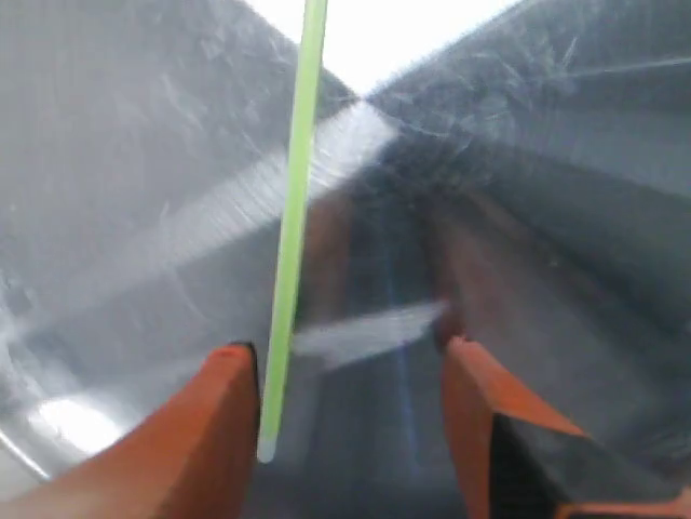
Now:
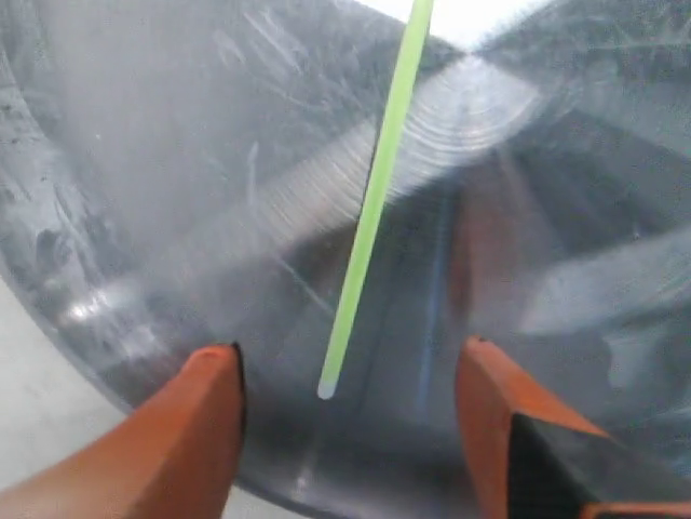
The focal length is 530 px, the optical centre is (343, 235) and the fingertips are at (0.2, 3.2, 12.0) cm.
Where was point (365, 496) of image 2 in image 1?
out of view
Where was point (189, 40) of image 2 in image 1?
[94, 108]
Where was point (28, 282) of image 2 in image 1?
out of view
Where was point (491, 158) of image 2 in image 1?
[397, 198]
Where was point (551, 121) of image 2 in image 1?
[449, 158]
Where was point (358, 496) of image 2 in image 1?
out of view
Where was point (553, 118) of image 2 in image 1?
[451, 155]
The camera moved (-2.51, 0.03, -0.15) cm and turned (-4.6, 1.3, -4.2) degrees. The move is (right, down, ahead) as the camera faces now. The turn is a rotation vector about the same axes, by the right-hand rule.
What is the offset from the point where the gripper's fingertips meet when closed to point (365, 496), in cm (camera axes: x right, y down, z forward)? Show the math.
Match in image 1: out of view, so can't triangulate
Depth by eye ≈ 15.6 cm
Right of the camera = (x − centre x) × depth / focal length = (365 − 343) × 15.6 / 530 = 0.6 cm
Down from the camera = (y − centre y) × depth / focal length = (496 − 235) × 15.6 / 530 = 7.7 cm
Offset = (right, down, depth) − fingertips = (0.6, 7.7, 15.6) − (0.2, 3.2, 12.0) = (0.4, 4.5, 3.6) cm
Between the fingers? no
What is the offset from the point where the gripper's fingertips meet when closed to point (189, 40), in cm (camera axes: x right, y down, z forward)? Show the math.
Match in image 1: (94, 108)
Lens distortion: small
Corrected for the turn = (94, 108) rotated by (4.6, -1.3, 4.2) degrees = (85, 41)
Shift in x = 85 − 189 = -104 px
Pixels from centre = 85 − 343 = -258 px
Depth = (focal length × move right − pixels from centre × move ahead) / shift = (530 × (-2.51) − (-258) × (-0.15)) / (-104) = (-1330.3 − 38.7) / (-104) = -1369 / (-104) = 13.2 cm
Right of the camera = (x − centre x) × depth / focal length = (189 − 343) × 13.2 / 530 = -3.8 cm
Down from the camera = (y − centre y) × depth / focal length = (40 − 235) × 13.2 / 530 = -4.9 cm
Offset = (right, down, depth) − fingertips = (-3.8, -4.9, 13.2) − (0.2, 3.2, 12.0) = (-4.0, -8.1, 1.2) cm
Between the fingers? no
